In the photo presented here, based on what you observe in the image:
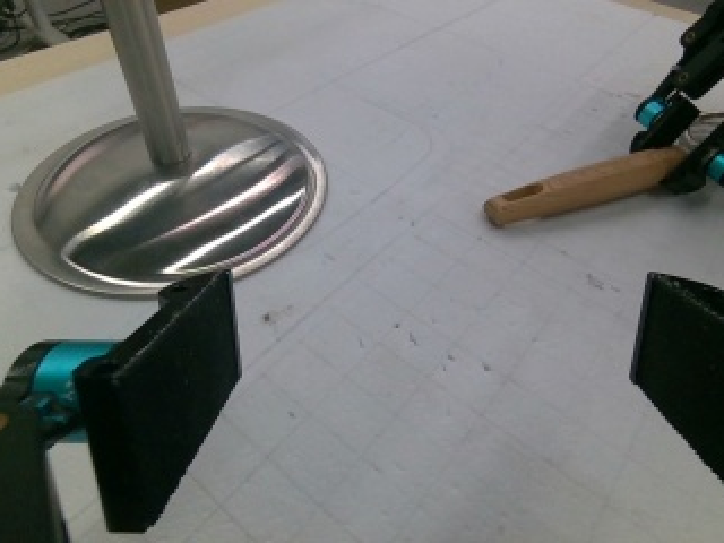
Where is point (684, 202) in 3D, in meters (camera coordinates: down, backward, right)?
(-0.039, -0.263, 0.180)

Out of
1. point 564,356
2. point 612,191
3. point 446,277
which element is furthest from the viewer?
point 612,191

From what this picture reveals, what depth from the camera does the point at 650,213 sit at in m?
0.255

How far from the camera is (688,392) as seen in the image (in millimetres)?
82

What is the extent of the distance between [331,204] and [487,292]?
0.300 feet

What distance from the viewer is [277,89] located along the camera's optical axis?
328 mm

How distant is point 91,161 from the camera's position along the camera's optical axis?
253 millimetres

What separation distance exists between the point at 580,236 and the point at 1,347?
0.832ft

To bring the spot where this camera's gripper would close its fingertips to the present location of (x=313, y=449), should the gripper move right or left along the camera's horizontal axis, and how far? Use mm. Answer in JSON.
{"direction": "left", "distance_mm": 32}

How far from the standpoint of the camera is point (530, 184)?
0.805ft

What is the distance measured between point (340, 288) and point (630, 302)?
129mm

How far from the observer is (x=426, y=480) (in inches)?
6.14

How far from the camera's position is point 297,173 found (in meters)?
0.262

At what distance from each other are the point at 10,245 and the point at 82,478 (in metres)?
0.127

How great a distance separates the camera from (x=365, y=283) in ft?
0.706

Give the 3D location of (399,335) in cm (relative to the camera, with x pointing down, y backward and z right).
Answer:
(2.6, -19.6, 1.5)

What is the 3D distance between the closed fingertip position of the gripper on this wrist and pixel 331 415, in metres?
0.079

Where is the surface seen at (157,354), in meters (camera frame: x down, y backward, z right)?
(0.012, -0.071, -0.029)

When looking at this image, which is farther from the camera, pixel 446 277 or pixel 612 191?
pixel 612 191

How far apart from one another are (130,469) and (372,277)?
15.9 cm

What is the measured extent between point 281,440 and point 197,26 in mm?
354

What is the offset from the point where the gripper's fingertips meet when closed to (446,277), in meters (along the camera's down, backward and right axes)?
(-0.004, -0.108, 0.022)

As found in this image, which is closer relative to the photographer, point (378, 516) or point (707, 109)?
point (378, 516)

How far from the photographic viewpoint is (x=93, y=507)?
14.6 cm

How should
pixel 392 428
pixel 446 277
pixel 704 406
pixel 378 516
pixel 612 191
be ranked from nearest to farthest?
pixel 704 406 < pixel 378 516 < pixel 392 428 < pixel 446 277 < pixel 612 191

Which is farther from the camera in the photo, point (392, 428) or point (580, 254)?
point (580, 254)

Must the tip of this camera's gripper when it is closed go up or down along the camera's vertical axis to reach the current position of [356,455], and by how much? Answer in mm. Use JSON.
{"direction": "down", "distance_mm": 54}
